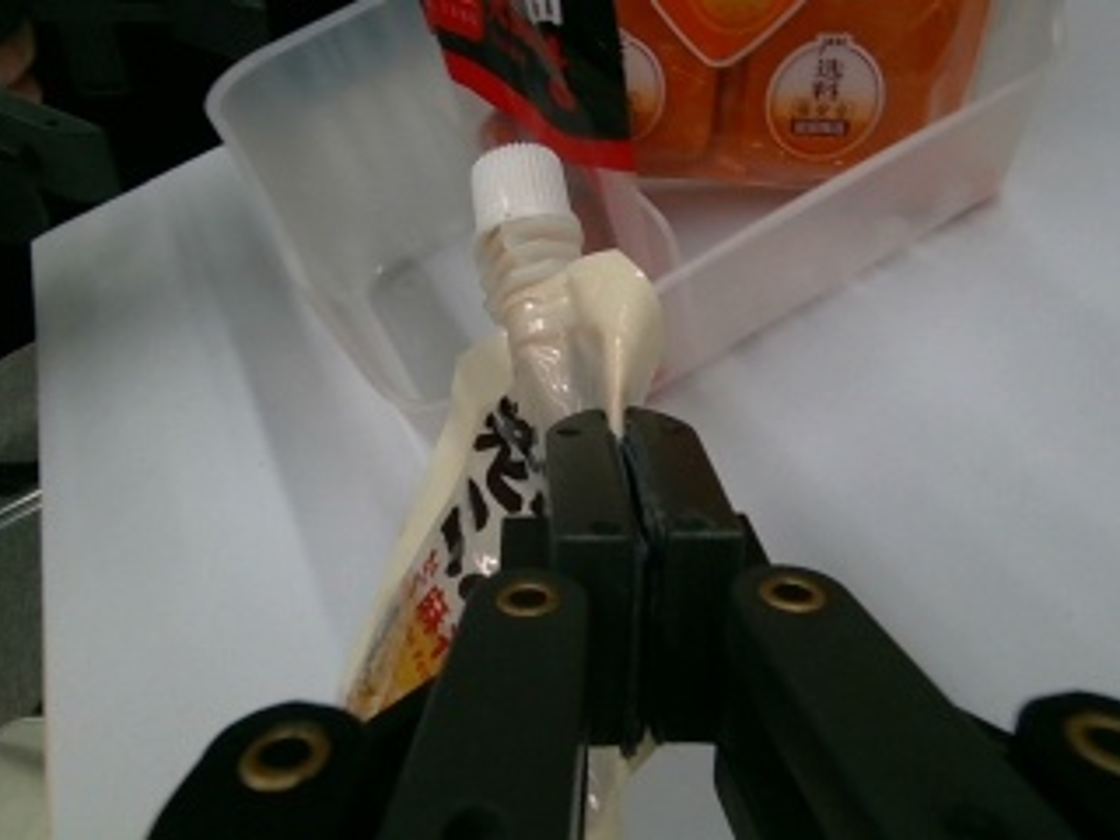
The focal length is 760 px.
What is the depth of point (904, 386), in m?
0.22
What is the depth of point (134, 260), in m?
0.36
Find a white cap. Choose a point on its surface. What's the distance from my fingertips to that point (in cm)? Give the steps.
Where the fingertips would meet: at (612, 464), depth ~ 11.2 cm
White cap: at (516, 180), depth ~ 16.6 cm
Forward = object depth - fingertip depth = 16.6 - 11.2 = 5.4 cm
Right of the fingertips ~ -1.7 cm
Down from the fingertips ~ -5.9 cm
Straight-line distance = sqrt(forward**2 + right**2 + down**2) = sqrt(5.4**2 + (-1.7)**2 + (-5.9)**2) = 8.2 cm
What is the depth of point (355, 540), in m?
0.24
